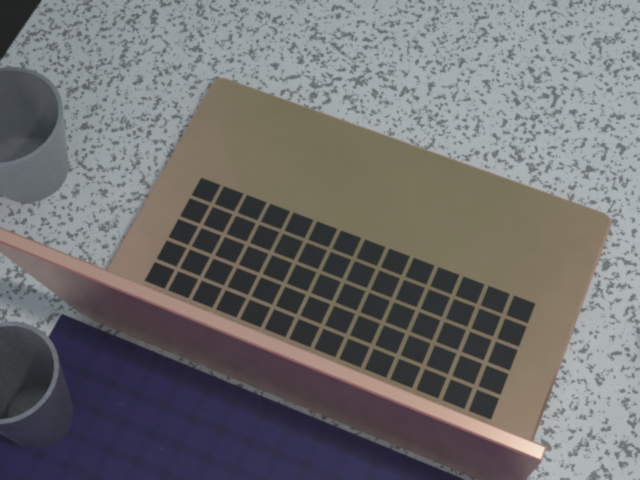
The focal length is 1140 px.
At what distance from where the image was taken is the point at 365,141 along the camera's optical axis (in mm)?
866

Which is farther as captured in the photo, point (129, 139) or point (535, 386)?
point (129, 139)

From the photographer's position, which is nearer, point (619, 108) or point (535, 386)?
point (535, 386)

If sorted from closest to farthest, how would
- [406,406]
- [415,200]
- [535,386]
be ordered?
[406,406]
[535,386]
[415,200]

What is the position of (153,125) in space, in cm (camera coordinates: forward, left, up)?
(89.1, 13.0, 9.0)

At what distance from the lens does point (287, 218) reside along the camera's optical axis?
0.84m

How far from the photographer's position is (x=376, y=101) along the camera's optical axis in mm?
896

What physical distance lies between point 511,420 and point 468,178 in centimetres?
18.8

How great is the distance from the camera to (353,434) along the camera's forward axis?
2.545 feet

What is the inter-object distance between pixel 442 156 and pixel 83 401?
0.32 metres

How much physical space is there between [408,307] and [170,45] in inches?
11.86

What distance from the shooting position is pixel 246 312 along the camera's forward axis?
31.65 inches

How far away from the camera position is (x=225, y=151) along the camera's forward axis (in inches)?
34.04

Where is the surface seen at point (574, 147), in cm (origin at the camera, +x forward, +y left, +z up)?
(87.3, -19.5, 7.1)

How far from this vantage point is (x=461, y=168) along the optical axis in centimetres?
85.3

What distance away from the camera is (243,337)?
589 millimetres

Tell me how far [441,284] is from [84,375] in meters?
0.26

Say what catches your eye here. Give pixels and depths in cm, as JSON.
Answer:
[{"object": "laptop", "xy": [349, 278], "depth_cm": 81.4}]
